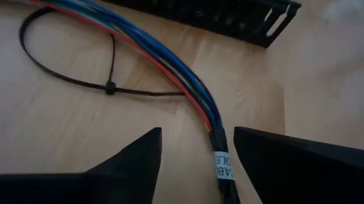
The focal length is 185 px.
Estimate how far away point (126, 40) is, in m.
0.147
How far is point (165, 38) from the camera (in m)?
0.166
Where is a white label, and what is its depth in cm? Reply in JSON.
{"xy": [221, 158], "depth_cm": 11.8}
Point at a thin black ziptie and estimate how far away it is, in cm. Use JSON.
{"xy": [110, 88], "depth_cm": 12.7}
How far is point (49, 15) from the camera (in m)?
0.150
